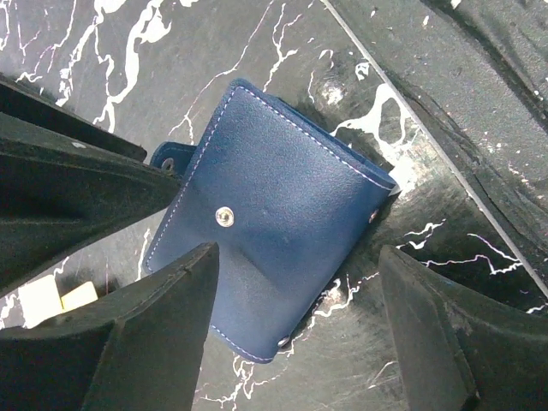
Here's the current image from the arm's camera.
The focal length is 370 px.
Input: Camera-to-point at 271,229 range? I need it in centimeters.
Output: 15.3 cm.
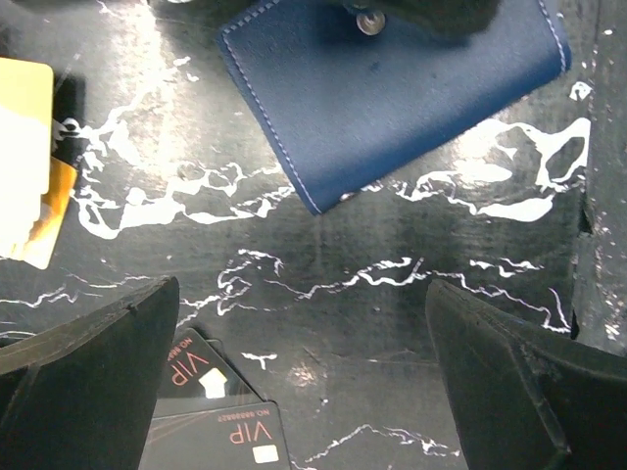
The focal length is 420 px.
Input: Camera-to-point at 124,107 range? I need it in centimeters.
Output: 18.3 cm.
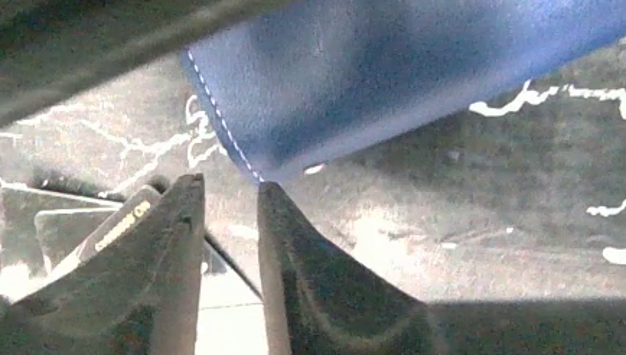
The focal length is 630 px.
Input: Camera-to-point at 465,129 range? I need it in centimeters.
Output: 15.4 cm.
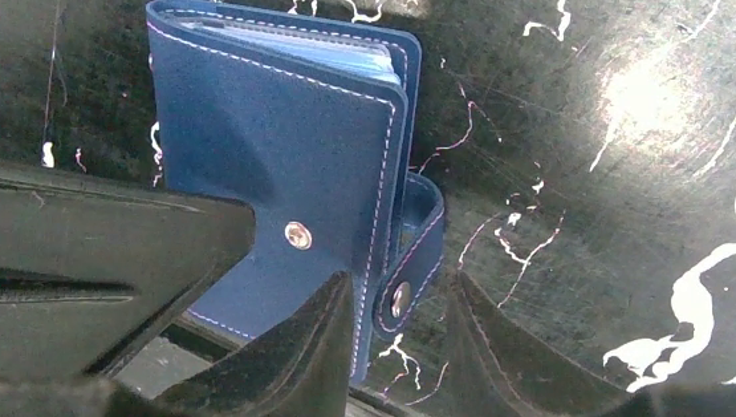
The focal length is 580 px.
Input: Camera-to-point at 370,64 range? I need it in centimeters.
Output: 14.2 cm.
